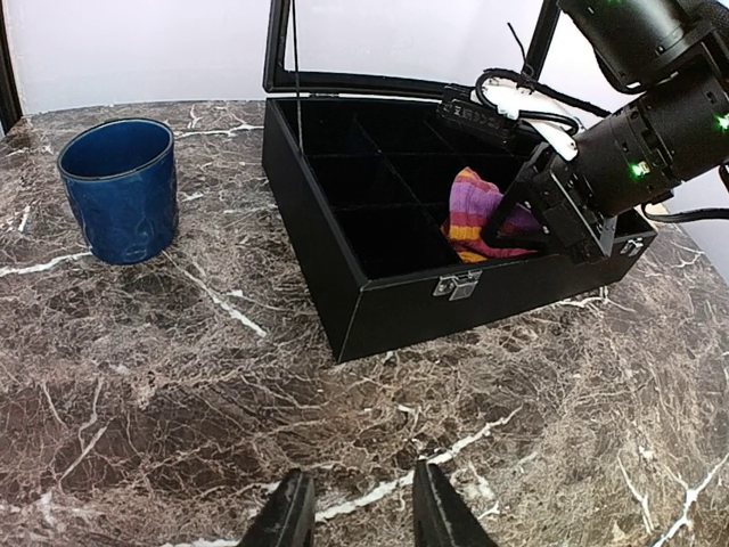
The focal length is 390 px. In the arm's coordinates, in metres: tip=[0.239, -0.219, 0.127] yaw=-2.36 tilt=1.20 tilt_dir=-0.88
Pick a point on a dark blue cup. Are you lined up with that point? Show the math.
Dark blue cup: pixel (117, 158)
Where the gripper would land if it went straight down: (314, 531)
Gap right in the image: about -0.188 m
Gap up in the image: about 0.233 m
Image right, in the arm's axes = (cos(yaw), sin(yaw)) = (cos(-2.36), sin(-2.36)) = (-0.710, -0.704)
Image up, in the arm's axes = (-sin(yaw), cos(yaw)) = (0.704, -0.710)
Move = gap right * image right + gap up * image up = -0.188 * (-0.710, -0.704) + 0.233 * (0.704, -0.710) = (0.298, -0.033) m
Target = tip + move = (0.239, -0.219) + (0.298, -0.033) = (0.537, -0.252) m
Length of the move = sqrt(0.298^2 + (-0.033)^2) = 0.300 m
Lined up (within 0.02 m)? 0.300 >= 0.02, so no
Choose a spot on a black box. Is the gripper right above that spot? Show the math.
Black box: pixel (366, 190)
Where the gripper would land if it went straight down: (314, 531)
Gap right in the image: about 0.027 m
Gap up in the image: about 0.268 m
Image right, in the arm's axes = (cos(yaw), sin(yaw)) = (cos(-2.36), sin(-2.36)) = (-0.710, -0.704)
Image up, in the arm's axes = (-sin(yaw), cos(yaw)) = (0.704, -0.710)
Move = gap right * image right + gap up * image up = 0.027 * (-0.710, -0.704) + 0.268 * (0.704, -0.710) = (0.170, -0.209) m
Target = tip + move = (0.239, -0.219) + (0.170, -0.209) = (0.409, -0.428) m
Length of the move = sqrt(0.170^2 + (-0.209)^2) = 0.269 m
Lined up (within 0.02 m)? 0.269 >= 0.02, so no
